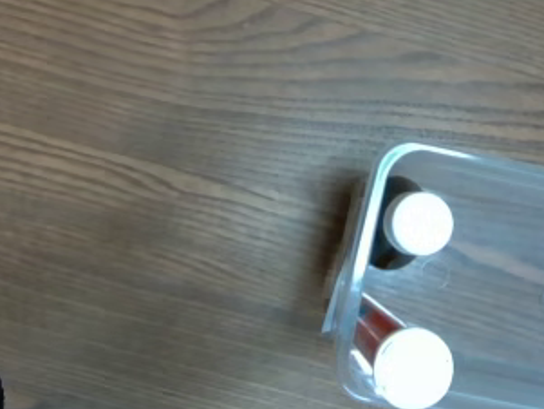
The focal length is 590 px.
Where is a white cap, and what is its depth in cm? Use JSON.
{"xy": [412, 364], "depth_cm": 24.6}
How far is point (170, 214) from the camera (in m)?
0.379
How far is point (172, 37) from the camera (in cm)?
38.4
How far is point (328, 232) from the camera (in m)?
0.387
